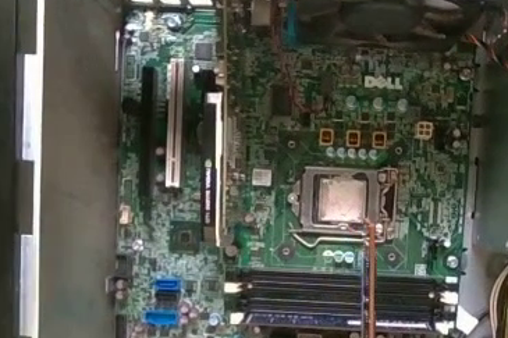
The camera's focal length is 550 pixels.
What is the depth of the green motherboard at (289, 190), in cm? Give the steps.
Actual span: about 24.1 cm
Opposite edges: (120, 182), (463, 200)
Span in pixels = sqrt((463 - 120)^2 + (200 - 182)^2) = 343 px
Distance = focal length * actual span / span in pixels = 550 * 24.1 / 343 = 38.6 cm
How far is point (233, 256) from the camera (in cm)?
38.9
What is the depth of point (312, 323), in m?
0.369
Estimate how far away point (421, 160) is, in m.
0.386
